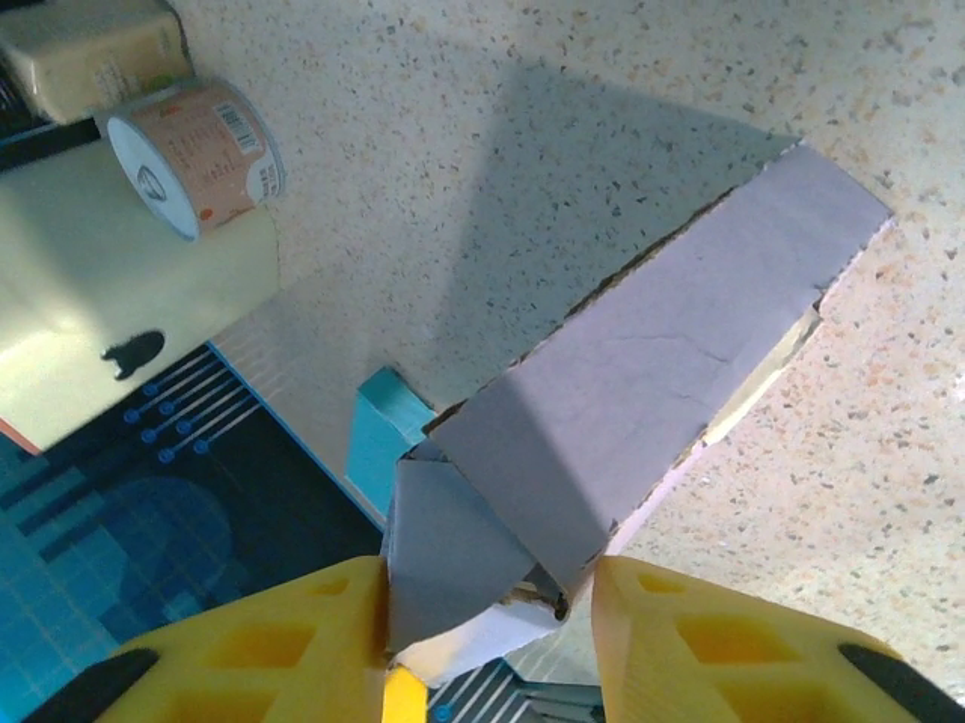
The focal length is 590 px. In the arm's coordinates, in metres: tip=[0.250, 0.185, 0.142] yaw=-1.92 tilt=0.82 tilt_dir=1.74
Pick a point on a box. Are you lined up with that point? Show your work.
Box: at (664, 362)
Going straight down, the gripper lands at: (493, 586)
Offset right in the picture ≈ -0.001 m
Offset up in the picture ≈ 0.015 m
Picture right, in the arm's axes = (cos(yaw), sin(yaw)) = (cos(-1.92), sin(-1.92)) = (-0.342, -0.940)
Picture up, in the arm's axes = (-sin(yaw), cos(yaw)) = (0.940, -0.342)
Move = offset right × picture right + offset up × picture up = -0.001 × (-0.342, -0.940) + 0.015 × (0.940, -0.342) = (0.014, -0.004) m
Target = tip + move = (0.250, 0.185) + (0.014, -0.004) = (0.264, 0.181) m
Distance to move = √(0.014² + (-0.004)²) = 0.015 m
Lined up (within 0.02 m)? 0.015 < 0.02, so yes
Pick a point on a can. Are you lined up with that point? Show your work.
Can: at (196, 158)
Going straight down, the gripper lands at: (493, 586)
Offset right in the picture ≈ -0.290 m
Offset up in the picture ≈ -0.061 m, after correcting for the viewing angle (in raw pixels, the point is above the landing spot)
Picture right, in the arm's axes = (cos(yaw), sin(yaw)) = (cos(-1.92), sin(-1.92)) = (-0.342, -0.940)
Picture up, in the arm's axes = (-sin(yaw), cos(yaw)) = (0.940, -0.342)
Move = offset right × picture right + offset up × picture up = -0.290 × (-0.342, -0.940) + (-0.061) × (0.940, -0.342) = (0.042, 0.293) m
Target = tip + move = (0.250, 0.185) + (0.042, 0.293) = (0.292, 0.478) m
Distance to move = √(0.042² + 0.293²) = 0.296 m
Lined up (within 0.02 m)? 0.296 ≥ 0.02, so no
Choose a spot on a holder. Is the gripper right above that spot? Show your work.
Holder: at (121, 302)
Going straight down, the gripper lands at: (493, 586)
Offset right in the picture ≈ -0.318 m
Offset up in the picture ≈ -0.136 m, after correcting for the viewing angle (in raw pixels, the point is above the landing spot)
Picture right, in the arm's axes = (cos(yaw), sin(yaw)) = (cos(-1.92), sin(-1.92)) = (-0.342, -0.940)
Picture up, in the arm's axes = (-sin(yaw), cos(yaw)) = (0.940, -0.342)
Move = offset right × picture right + offset up × picture up = -0.318 × (-0.342, -0.940) + (-0.136) × (0.940, -0.342) = (-0.019, 0.345) m
Target = tip + move = (0.250, 0.185) + (-0.019, 0.345) = (0.231, 0.530) m
Distance to move = √((-0.019)² + 0.345²) = 0.346 m
Lined up (within 0.02 m)? 0.346 ≥ 0.02, so no
